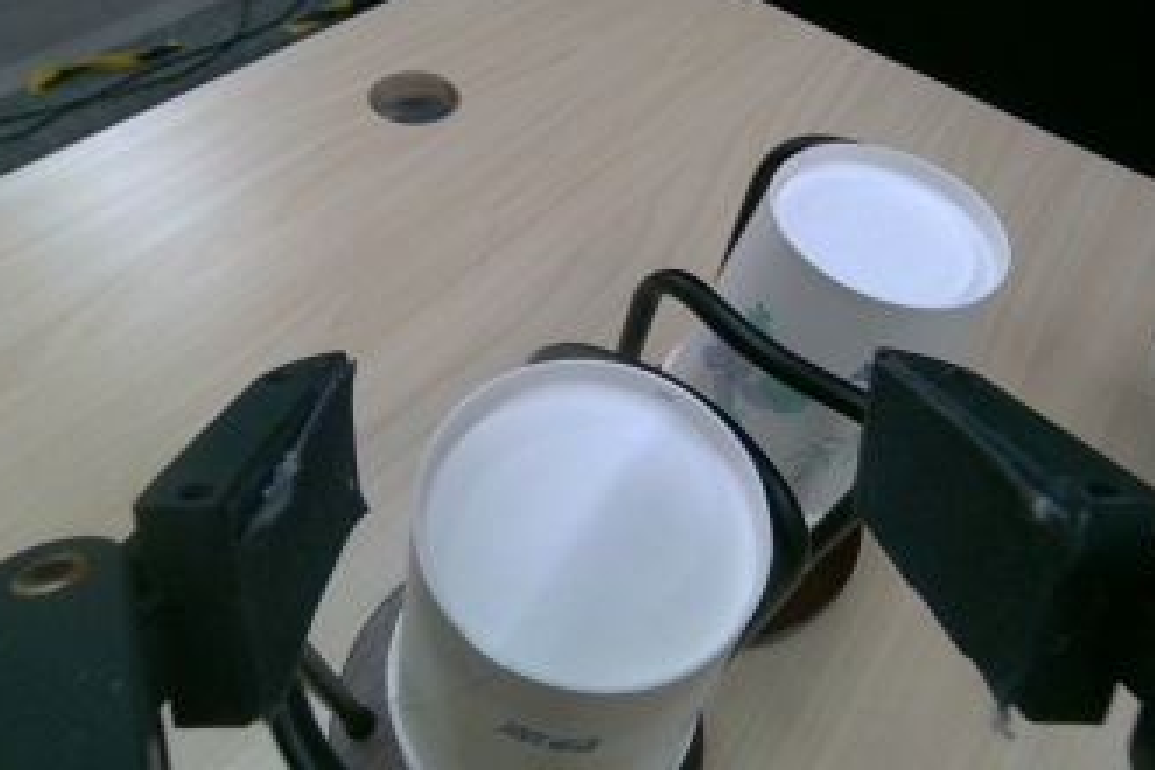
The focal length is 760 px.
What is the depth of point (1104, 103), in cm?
62.6
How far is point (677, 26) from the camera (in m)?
0.485
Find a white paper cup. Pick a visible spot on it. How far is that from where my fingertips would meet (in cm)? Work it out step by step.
Where the fingertips would meet: at (600, 400), depth ≈ 11.4 cm
White paper cup: at (589, 568), depth ≈ 11.9 cm
Ahead = object depth - fingertip depth = 11.9 - 11.4 = 0.5 cm
Right of the fingertips ≈ -0.1 cm
Down from the fingertips ≈ 2.7 cm
Straight-line distance = √(ahead² + right² + down²) = √(0.5² + (-0.1)² + 2.7²) = 2.7 cm
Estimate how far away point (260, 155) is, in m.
0.375
